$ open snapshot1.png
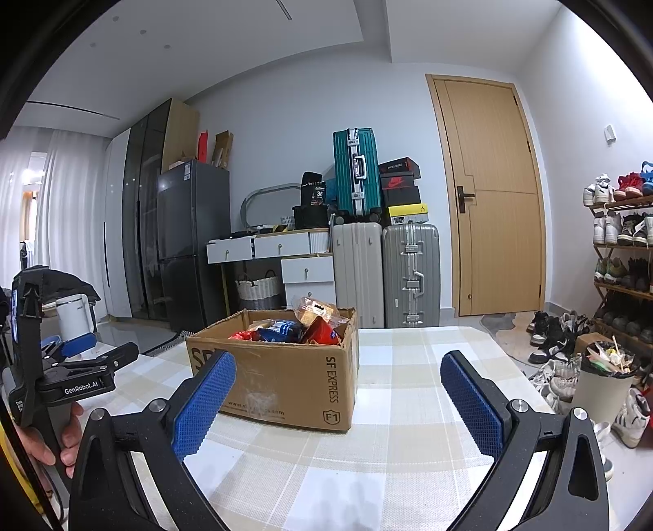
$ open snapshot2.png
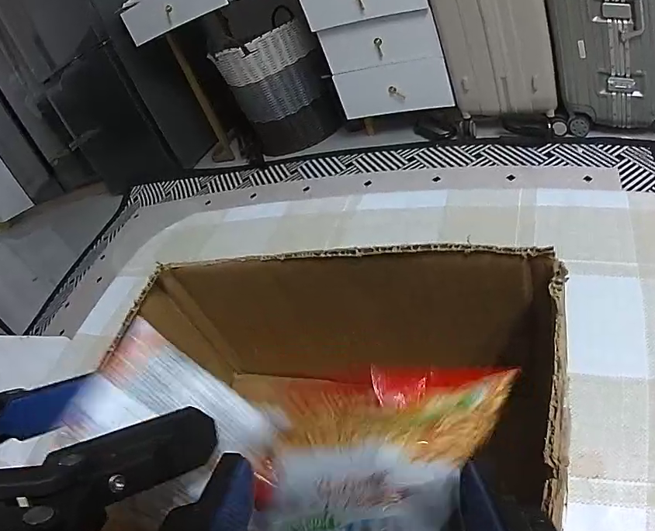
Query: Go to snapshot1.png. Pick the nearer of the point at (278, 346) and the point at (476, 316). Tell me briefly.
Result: Looks like the point at (278, 346).
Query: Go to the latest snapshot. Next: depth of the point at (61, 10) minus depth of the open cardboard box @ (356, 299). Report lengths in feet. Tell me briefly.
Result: 4.5 feet, approximately.
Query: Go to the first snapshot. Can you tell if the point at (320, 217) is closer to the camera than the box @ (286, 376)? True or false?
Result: false
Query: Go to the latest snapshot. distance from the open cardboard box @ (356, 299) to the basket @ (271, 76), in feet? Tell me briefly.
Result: Around 5.2 feet, point to point.
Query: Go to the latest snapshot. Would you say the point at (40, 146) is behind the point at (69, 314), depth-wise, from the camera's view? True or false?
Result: true
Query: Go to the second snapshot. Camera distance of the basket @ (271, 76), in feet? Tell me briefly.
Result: 5.3 feet from the camera.
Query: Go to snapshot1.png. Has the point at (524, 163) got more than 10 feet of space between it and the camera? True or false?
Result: false
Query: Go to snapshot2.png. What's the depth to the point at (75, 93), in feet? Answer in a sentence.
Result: It's roughly 6.3 feet from the lens.
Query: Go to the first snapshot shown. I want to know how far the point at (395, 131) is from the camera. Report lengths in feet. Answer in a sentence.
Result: The depth is 6.5 feet.
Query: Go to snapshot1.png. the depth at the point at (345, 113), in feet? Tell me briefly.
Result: Somewhere near 6.6 feet.
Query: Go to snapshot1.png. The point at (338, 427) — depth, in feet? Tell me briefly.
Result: Somewhere near 0.9 feet.
